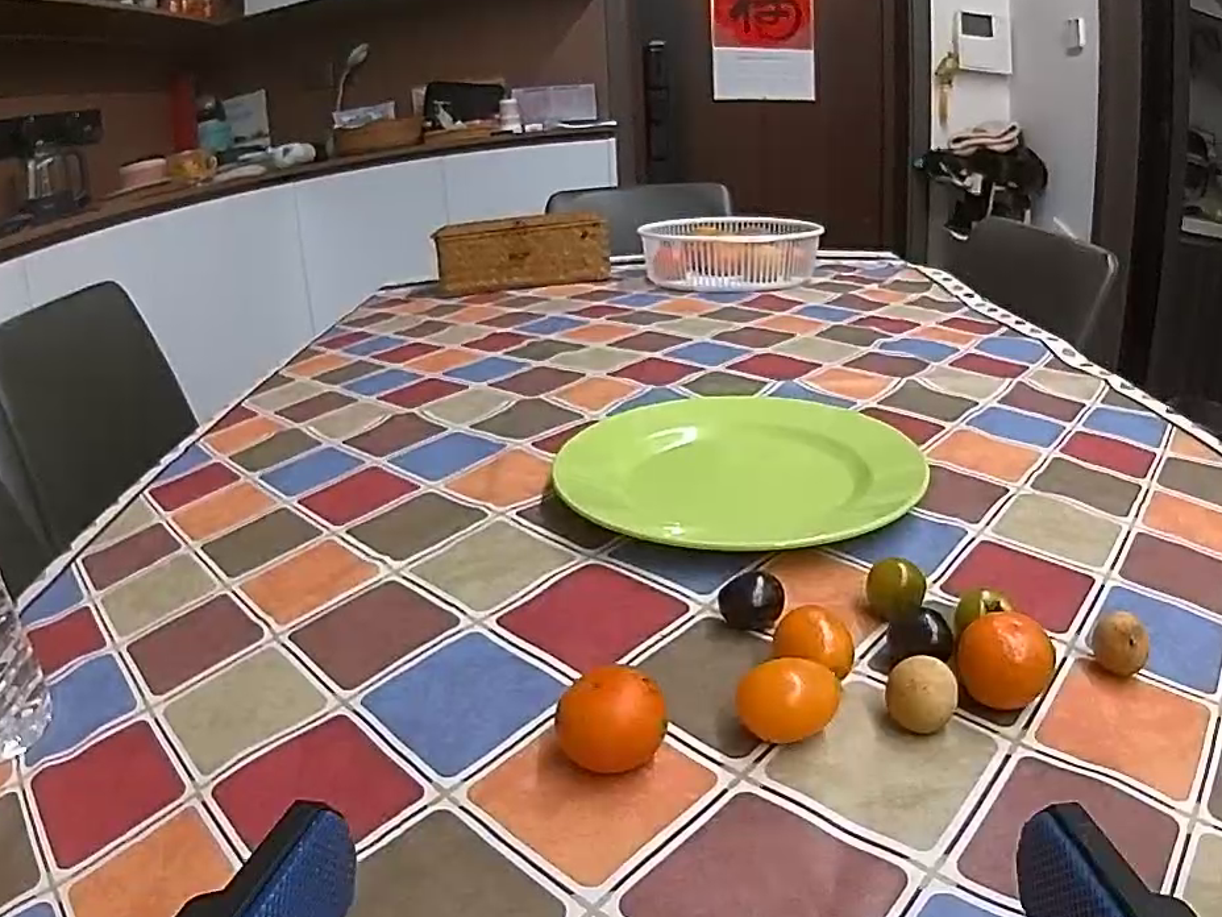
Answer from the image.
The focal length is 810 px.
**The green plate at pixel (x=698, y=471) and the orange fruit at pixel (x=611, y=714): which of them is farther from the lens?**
The green plate

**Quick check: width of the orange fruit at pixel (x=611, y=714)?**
~3.8 centimetres

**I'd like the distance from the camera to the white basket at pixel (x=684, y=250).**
~100.5 centimetres

